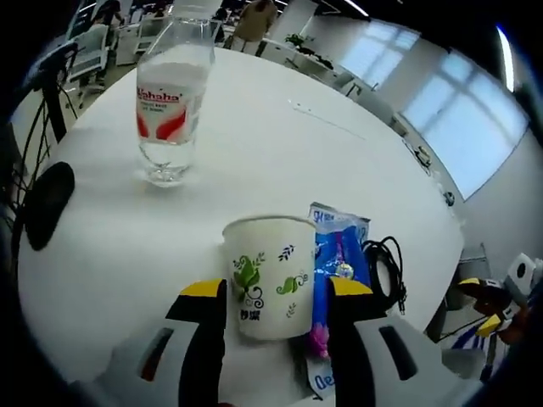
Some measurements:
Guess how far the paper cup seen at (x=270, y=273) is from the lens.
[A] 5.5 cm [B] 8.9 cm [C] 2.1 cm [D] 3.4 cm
[B] 8.9 cm
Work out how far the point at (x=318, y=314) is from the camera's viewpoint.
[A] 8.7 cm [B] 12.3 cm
[B] 12.3 cm
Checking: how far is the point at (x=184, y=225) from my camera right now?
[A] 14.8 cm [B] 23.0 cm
[A] 14.8 cm
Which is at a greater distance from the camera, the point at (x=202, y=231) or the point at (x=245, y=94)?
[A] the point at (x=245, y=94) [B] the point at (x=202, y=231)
[A] the point at (x=245, y=94)
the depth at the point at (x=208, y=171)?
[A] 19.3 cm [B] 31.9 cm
[A] 19.3 cm
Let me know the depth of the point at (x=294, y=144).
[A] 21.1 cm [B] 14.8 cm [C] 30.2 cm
[C] 30.2 cm
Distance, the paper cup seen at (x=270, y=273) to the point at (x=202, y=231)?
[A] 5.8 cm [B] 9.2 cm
[B] 9.2 cm
